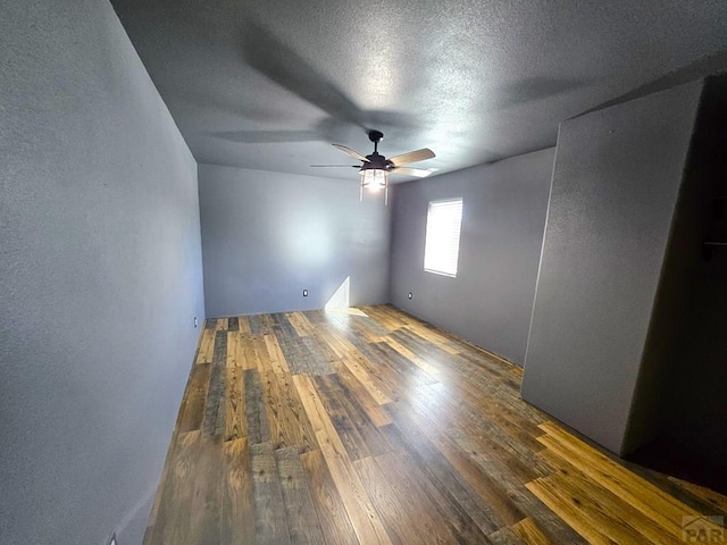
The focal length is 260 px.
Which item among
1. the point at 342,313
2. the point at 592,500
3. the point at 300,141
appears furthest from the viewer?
the point at 342,313

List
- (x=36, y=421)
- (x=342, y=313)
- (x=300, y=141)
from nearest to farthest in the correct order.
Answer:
(x=36, y=421) < (x=300, y=141) < (x=342, y=313)

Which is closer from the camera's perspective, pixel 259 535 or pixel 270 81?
pixel 259 535

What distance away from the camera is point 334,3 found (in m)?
1.06

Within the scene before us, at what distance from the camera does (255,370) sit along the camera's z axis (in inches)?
108

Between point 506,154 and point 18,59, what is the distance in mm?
3410

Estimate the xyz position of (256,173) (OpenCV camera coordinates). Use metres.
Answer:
(-1.65, -1.53, 4.05)

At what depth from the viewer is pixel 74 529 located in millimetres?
748

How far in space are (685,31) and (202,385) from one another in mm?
3773

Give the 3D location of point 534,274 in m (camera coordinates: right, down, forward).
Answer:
(1.83, 0.02, 2.83)

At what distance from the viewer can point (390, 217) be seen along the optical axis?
5.13 meters

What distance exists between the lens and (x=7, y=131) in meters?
0.59

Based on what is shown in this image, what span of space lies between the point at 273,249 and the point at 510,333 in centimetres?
361

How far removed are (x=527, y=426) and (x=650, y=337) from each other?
1.04 m

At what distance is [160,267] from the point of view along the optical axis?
5.65ft

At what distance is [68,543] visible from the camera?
73 cm

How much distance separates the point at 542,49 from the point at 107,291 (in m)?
2.17

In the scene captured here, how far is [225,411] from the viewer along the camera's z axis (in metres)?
2.12

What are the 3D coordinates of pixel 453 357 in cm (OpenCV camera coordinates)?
(109, 102, 319)

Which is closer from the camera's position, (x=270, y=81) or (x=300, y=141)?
(x=270, y=81)

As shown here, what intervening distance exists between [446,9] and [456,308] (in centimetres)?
334

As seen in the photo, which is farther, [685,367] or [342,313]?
[342,313]

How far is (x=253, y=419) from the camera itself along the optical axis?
80.5 inches
